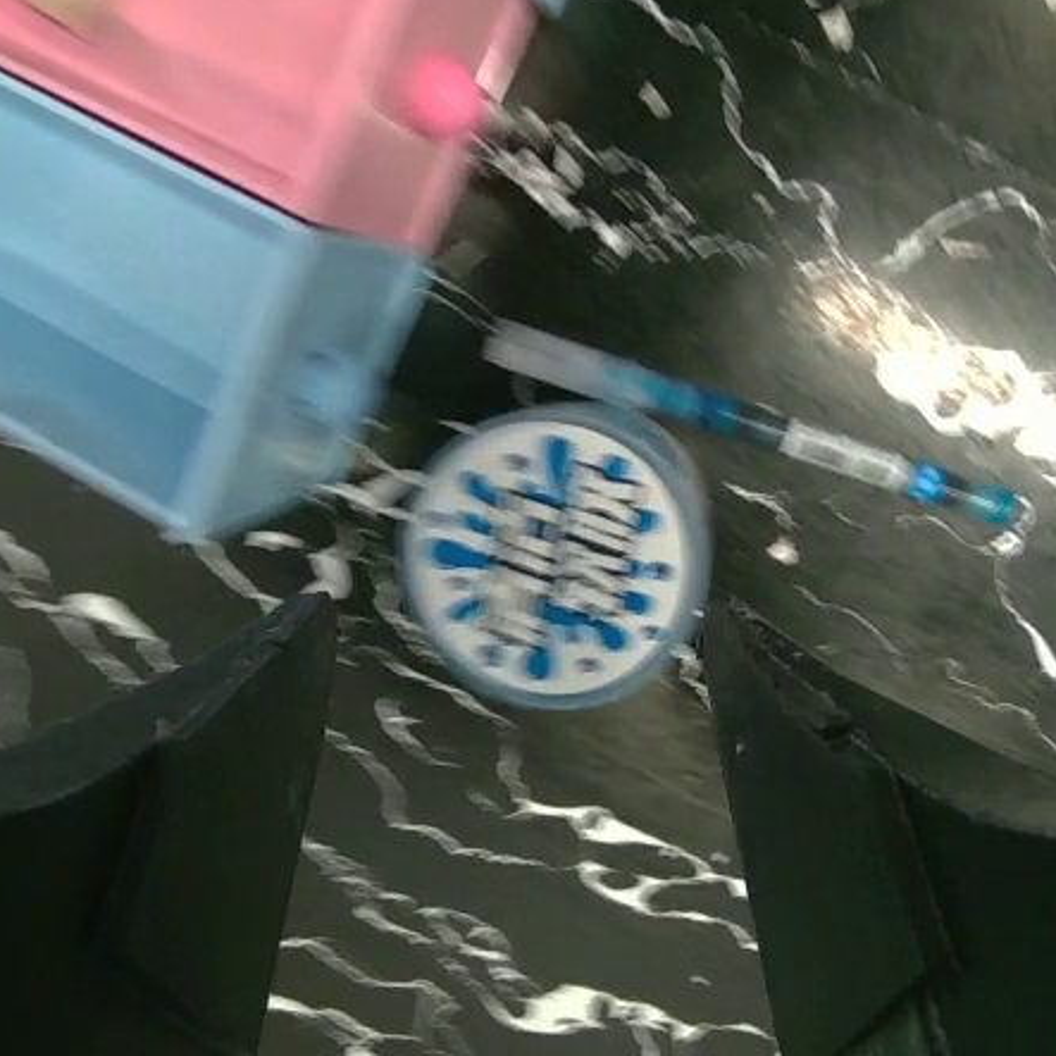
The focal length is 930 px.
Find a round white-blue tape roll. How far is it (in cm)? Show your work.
Location: (556, 542)
Endpoints: (555, 406), (555, 706)
Size in the image = 706 - 406 = 300 px
Physical size ≈ 6.4 cm
Distance from the camera = focal length · physical size / size in the image = 930 · 6.4 / 300 = 19.8 cm
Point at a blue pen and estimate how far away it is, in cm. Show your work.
Location: (582, 370)
Endpoints: (490, 339), (1017, 515)
Size in the image = √((1017 - 490)² + (515 - 339)²) = 556 px
Physical size ≈ 14.8 cm
Distance from the camera = focal length · physical size / size in the image = 930 · 14.8 / 556 = 24.8 cm
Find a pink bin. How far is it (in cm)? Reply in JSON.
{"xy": [280, 48], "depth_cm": 25.9}
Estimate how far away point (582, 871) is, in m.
0.277
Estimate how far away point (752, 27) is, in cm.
23.9
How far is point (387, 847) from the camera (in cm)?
28.8
